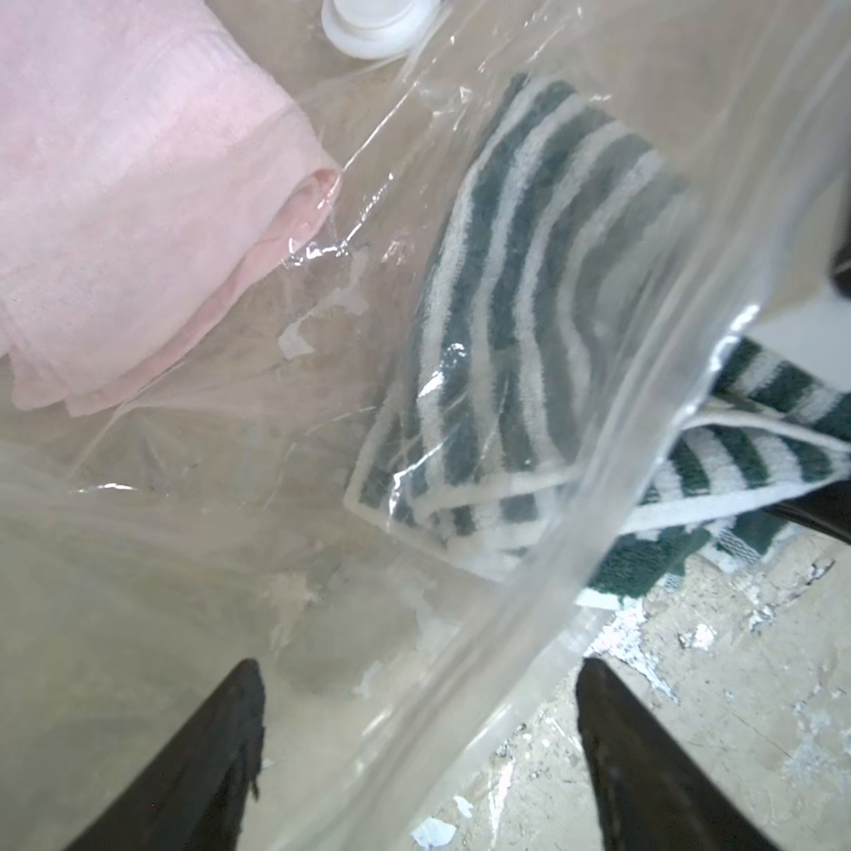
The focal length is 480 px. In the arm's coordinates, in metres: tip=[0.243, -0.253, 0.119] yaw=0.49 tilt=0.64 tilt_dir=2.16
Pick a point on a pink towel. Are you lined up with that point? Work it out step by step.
Pink towel: pixel (93, 172)
Where the gripper would land if lowered straight down: (446, 591)
Gap right in the picture ≈ -0.158 m
Gap up in the picture ≈ 0.173 m
Picture right, in the arm's axes = (cos(yaw), sin(yaw)) = (cos(0.49), sin(0.49)) = (0.882, 0.471)
Picture up, in the arm's axes = (-sin(yaw), cos(yaw)) = (-0.471, 0.882)
Move = gap right × picture right + gap up × picture up = -0.158 × (0.882, 0.471) + 0.173 × (-0.471, 0.882) = (-0.221, 0.078) m
Goal = tip + move = (0.243, -0.253) + (-0.221, 0.078) = (0.022, -0.175) m
Length of the move = √((-0.221)² + 0.078²) = 0.234 m
Lined up (within 0.02 m)? 0.234 ≥ 0.02, so no
